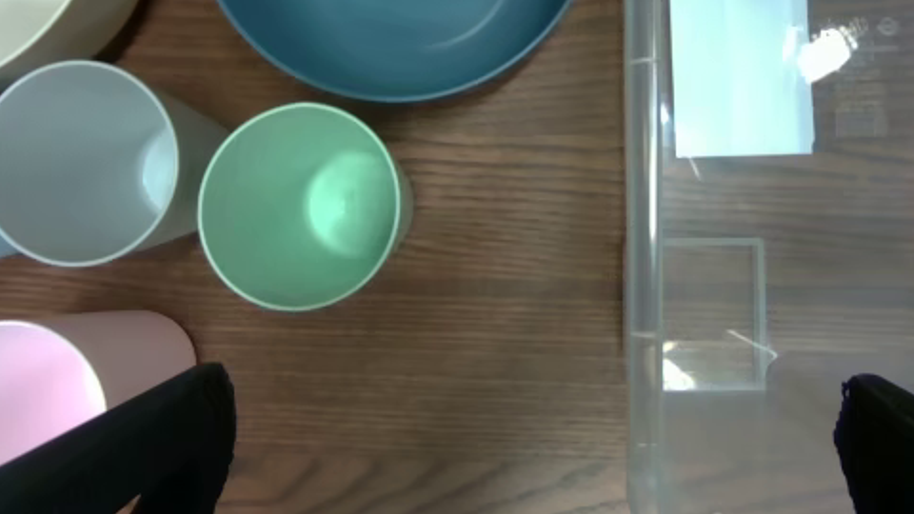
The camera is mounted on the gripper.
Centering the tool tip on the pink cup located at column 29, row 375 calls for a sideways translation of two hundred twenty-six millimetres to the left.
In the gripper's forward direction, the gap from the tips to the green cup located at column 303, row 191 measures one hundred ninety-nine millimetres.
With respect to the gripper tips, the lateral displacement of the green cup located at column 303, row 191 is one hundred seventeen millimetres to the left.
